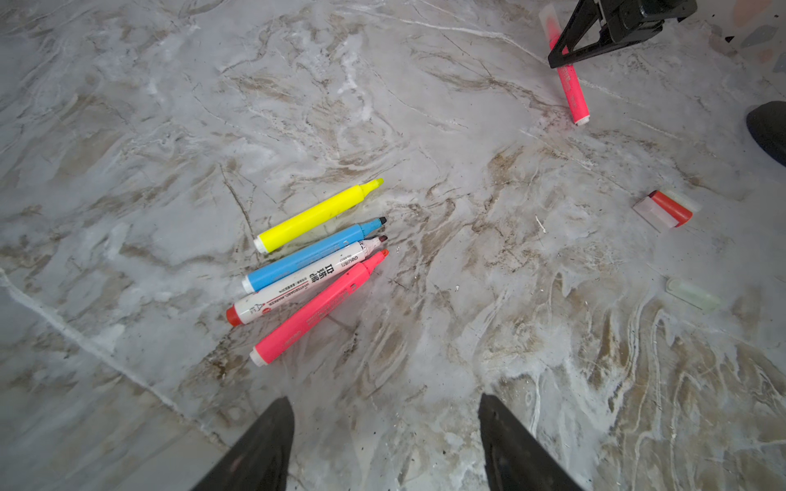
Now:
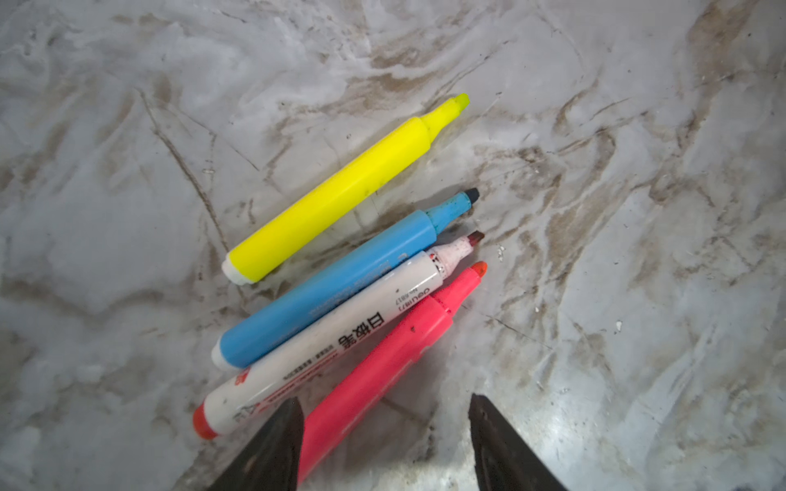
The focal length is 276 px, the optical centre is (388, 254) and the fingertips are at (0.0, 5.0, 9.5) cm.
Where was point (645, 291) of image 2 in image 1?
[470, 272]
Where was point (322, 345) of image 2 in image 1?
[301, 278]
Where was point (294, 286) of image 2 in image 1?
[288, 255]
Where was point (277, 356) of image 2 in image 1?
[277, 284]
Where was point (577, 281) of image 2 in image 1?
[436, 265]
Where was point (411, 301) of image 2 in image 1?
[347, 261]
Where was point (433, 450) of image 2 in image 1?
[356, 346]
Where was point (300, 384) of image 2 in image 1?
[287, 298]
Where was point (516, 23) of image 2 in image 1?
[409, 153]
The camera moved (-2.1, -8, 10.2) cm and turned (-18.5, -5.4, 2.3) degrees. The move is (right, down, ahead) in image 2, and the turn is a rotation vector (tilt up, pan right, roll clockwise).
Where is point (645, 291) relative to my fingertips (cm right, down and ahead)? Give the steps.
Match in image 1: (470, 272)
Lens distortion: small
Without the rotation = (470, 272) rotated by (18.5, 5.4, -2.3) degrees = (502, 176)
Shift in x = 502 − 645 = -143 px
Pixels from centre = 502 − 388 = 114 px
Depth = (focal length × move right − pixels from centre × move ahead) / shift = (276 × (-2.1) − 114 × 10.2) / (-143) = (-579.6 − 1162.8) / (-143) = -1742.4 / (-143) = 12.2 cm
Right of the camera = (x − centre x) × depth / focal length = (645 − 388) × 12.2 / 276 = 11.4 cm
Down from the camera = (y − centre y) × depth / focal length = (291 − 254) × 12.2 / 276 = 1.6 cm
From the fingertips = (right, down, depth) − fingertips = (11.4, 1.6, 12.2) − (0.0, 5.0, 9.5) = (11.4, -3.4, 2.7) cm
If I closed now, would that point be between the fingertips? no
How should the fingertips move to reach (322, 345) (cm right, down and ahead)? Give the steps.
Match in image 1: (301, 278)
Lens distortion: small
Without the rotation = (301, 278) rotated by (18.5, 5.4, -2.3) degrees = (327, 191)
Shift in y = 191 − 345 = -154 px
Pixels from centre = 191 − 254 = -63 px
Depth = (focal length × move down − pixels from centre × move ahead) / shift = (276 × (-8) − (-63) × 10.2) / (-154) = (-2208 − (-642.6)) / (-154) = -1565.4 / (-154) = 10.2 cm
Right of the camera ≈ -2.5 cm
Down from the camera ≈ 3.1 cm
From the fingertips = (right, down, depth) − fingertips = (-2.5, 3.1, 10.2) − (0.0, 5.0, 9.5) = (-2.5, -1.9, 0.7) cm
If I closed now, would that point be between the fingertips? maybe
